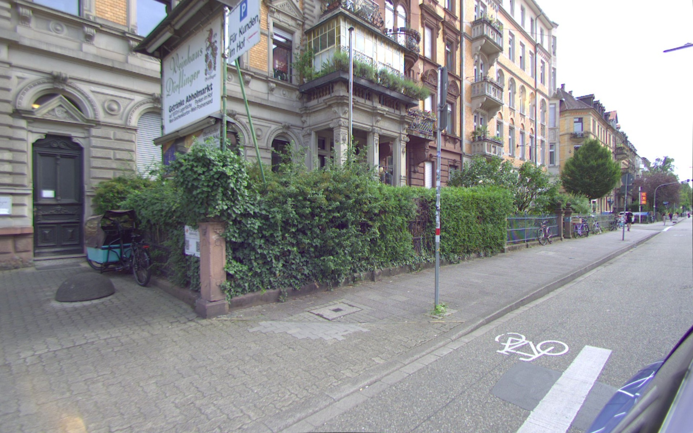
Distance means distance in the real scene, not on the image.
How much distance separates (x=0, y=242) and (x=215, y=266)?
6.25 metres

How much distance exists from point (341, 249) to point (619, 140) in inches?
3112

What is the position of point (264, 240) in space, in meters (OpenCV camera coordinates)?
(-1.20, 0.41, 5.58)

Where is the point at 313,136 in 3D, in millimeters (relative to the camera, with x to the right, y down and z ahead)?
(-1100, -2771, 13633)

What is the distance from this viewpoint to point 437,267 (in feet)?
28.9

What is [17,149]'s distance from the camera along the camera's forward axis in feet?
26.3

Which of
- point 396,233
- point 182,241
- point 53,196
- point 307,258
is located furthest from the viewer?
point 53,196

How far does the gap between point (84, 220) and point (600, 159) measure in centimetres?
4357

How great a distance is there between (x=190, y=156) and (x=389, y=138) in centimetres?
1184

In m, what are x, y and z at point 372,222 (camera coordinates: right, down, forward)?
(0.63, 0.20, 7.42)

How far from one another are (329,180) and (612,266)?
9214mm

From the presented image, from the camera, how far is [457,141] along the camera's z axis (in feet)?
73.9

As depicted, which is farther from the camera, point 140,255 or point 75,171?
point 75,171

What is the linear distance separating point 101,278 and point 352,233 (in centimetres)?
484

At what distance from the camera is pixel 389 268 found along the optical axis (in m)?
7.74

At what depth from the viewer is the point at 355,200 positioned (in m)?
6.88

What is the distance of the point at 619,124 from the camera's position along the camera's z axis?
224 feet

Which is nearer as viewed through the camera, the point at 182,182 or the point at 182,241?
the point at 182,182

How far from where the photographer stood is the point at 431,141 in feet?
65.8

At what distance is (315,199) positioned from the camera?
607 centimetres

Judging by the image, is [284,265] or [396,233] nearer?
[284,265]

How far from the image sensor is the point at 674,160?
262 feet

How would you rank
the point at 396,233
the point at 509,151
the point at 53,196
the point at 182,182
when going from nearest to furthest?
the point at 182,182 < the point at 396,233 < the point at 53,196 < the point at 509,151
